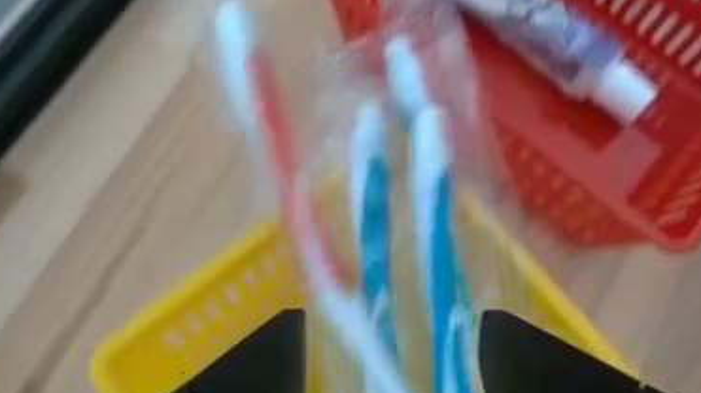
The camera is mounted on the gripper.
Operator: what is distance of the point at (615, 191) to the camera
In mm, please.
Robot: about 240 mm
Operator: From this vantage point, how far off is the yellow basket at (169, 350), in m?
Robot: about 0.167 m
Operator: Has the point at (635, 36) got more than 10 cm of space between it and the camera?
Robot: yes
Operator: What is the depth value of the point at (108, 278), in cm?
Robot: about 22.2 cm
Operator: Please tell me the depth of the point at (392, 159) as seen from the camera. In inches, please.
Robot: about 6.3 in
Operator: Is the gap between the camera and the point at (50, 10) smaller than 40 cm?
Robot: yes
